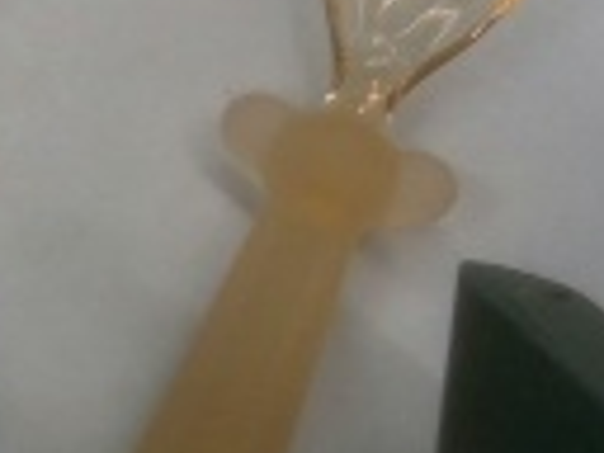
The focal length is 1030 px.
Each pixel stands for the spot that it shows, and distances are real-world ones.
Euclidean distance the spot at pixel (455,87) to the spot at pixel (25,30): 2.2 inches.
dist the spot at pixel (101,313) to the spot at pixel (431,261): 1.6 inches.
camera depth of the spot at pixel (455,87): 5.3 inches.
